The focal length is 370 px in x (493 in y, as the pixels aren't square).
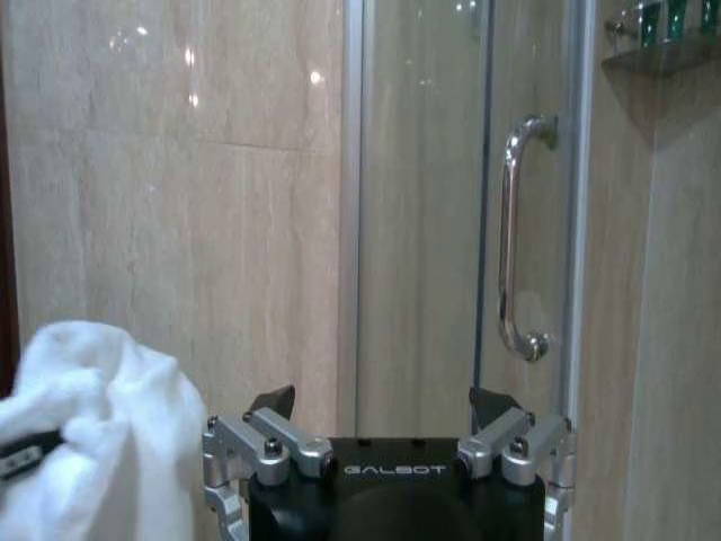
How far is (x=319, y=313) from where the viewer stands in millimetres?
692

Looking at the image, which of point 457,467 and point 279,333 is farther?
point 279,333

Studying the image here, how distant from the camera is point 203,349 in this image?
63.1 centimetres

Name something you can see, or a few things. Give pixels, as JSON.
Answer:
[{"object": "towel", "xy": [97, 428]}]

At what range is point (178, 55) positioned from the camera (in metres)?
0.588

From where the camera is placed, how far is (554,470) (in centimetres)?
15.2

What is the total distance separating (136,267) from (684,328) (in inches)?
46.69

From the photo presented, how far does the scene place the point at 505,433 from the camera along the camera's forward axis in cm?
13.7

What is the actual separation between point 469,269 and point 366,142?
360 millimetres

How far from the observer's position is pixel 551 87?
30.9 cm

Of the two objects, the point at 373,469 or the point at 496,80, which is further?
the point at 496,80

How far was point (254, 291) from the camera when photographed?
2.137 feet

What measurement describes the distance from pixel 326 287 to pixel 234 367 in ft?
0.639

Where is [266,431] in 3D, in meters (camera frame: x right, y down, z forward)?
(-0.039, 0.045, 0.143)

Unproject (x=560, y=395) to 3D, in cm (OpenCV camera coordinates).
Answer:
(16.1, 7.4, 30.4)

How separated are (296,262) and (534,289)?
0.450 meters

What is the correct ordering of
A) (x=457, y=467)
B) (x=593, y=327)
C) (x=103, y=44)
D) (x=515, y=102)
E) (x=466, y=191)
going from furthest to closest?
1. (x=593, y=327)
2. (x=103, y=44)
3. (x=466, y=191)
4. (x=515, y=102)
5. (x=457, y=467)

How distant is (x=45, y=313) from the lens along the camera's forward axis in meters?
0.554
